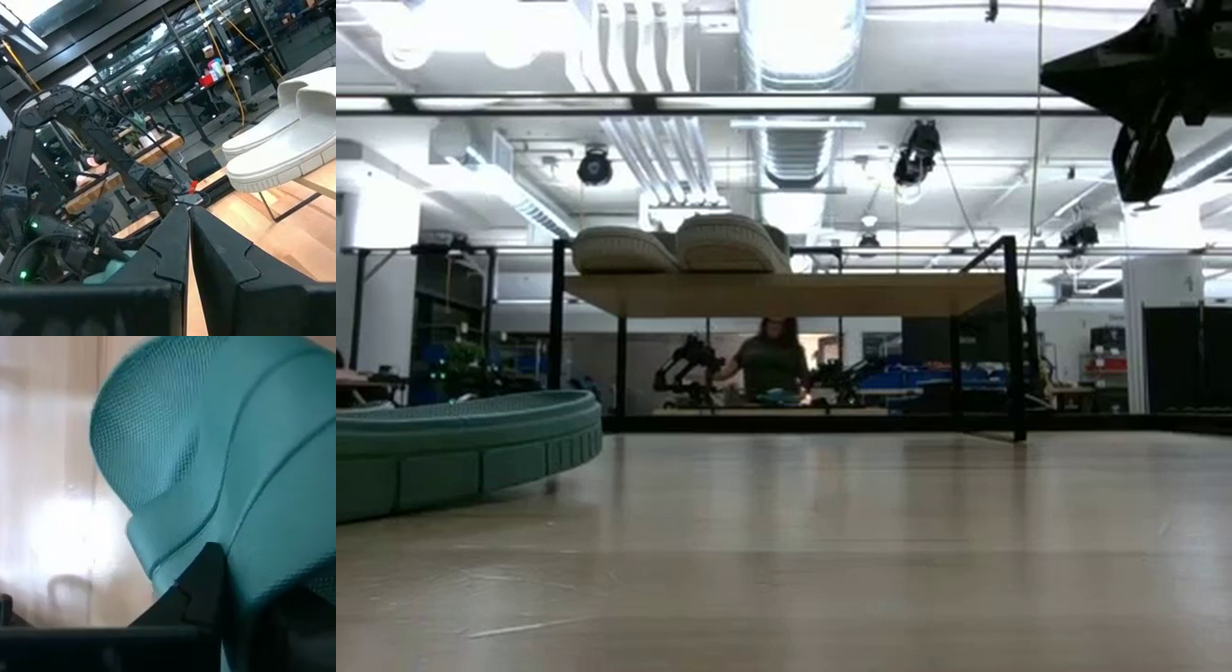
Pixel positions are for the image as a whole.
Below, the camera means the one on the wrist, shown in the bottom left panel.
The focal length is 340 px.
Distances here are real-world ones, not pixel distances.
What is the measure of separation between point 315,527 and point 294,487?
0.011 metres

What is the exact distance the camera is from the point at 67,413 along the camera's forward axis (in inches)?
8.70

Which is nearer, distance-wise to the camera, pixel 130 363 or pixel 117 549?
pixel 130 363

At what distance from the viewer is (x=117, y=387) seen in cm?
13.6

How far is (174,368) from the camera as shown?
12.5 centimetres

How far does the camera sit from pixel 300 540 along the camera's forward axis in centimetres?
6.9

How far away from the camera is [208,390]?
0.116 m

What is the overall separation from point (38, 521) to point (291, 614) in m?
0.231

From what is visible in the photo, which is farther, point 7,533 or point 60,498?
point 7,533

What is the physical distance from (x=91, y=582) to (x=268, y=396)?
181 mm

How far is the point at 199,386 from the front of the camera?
0.120 metres

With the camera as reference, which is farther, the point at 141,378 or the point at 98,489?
the point at 98,489

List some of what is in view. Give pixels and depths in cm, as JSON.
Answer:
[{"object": "teal slide", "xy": [297, 496], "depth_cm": 7.4}]

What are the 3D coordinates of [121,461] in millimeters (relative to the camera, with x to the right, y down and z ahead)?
(-19, -18, 143)

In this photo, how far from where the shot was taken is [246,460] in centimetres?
9.2

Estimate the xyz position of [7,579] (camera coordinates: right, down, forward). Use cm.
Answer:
(-13.9, 6.5, 30.4)

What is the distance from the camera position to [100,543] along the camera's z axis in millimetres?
220

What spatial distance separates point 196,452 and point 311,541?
2.50 inches
